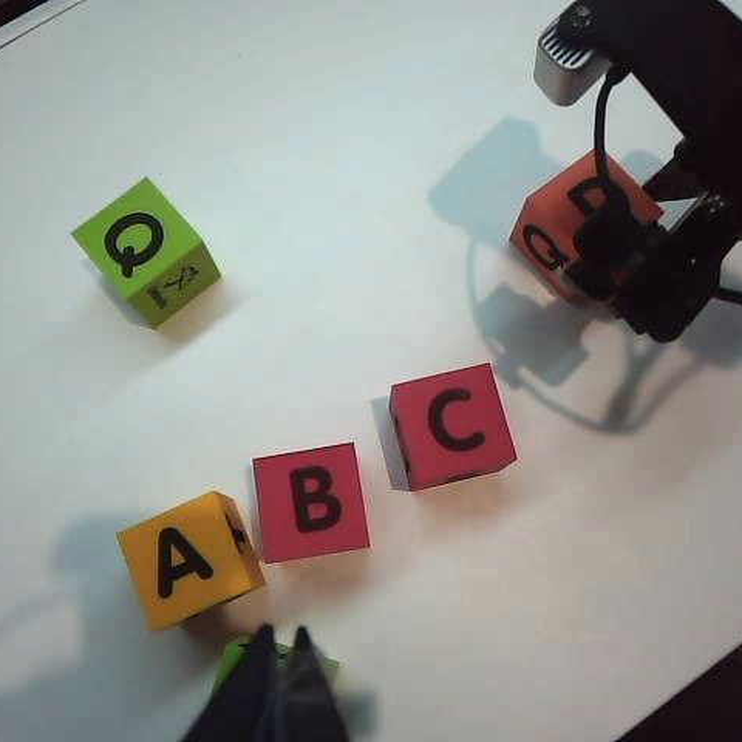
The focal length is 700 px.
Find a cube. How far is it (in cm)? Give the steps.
Position in the image: (449, 416)
Edge pixels: (397, 439), (503, 413)
Size in pixels = √((503 - 397)² + (439 - 413)²) = 109 px
Real size ≈ 5.4 cm
Distance from the camera = focal length · real size / size in pixels = 700 · 5.4 / 109 = 34.7 cm
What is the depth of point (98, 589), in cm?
37.8
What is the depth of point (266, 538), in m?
0.333
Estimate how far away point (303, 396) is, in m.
0.401
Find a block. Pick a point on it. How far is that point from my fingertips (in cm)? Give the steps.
Where the fingertips would meet: at (281, 654), depth ≈ 9.5 cm
Block: at (190, 560), depth ≈ 33.1 cm
Ahead = object depth - fingertip depth = 33.1 - 9.5 = 23.6 cm
Right of the fingertips ≈ -6.6 cm
Down from the fingertips ≈ 5.0 cm
Total distance = √(ahead² + right² + down²) = √(23.6² + (-6.6)² + 5.0²) = 25.0 cm
